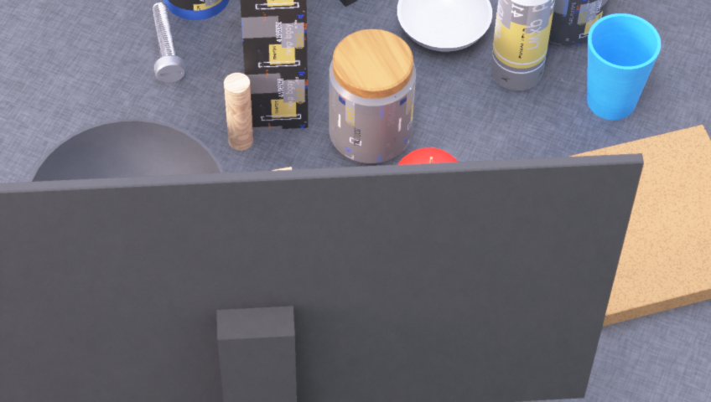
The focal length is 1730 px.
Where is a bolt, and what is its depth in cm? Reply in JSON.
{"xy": [168, 59], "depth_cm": 170.0}
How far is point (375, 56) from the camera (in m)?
1.597
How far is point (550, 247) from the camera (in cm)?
121.0
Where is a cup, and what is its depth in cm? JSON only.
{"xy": [620, 49], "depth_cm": 169.3}
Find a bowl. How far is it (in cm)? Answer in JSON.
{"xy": [444, 22], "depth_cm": 176.8}
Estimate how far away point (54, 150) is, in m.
1.597
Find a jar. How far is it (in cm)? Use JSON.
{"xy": [371, 95], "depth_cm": 158.2}
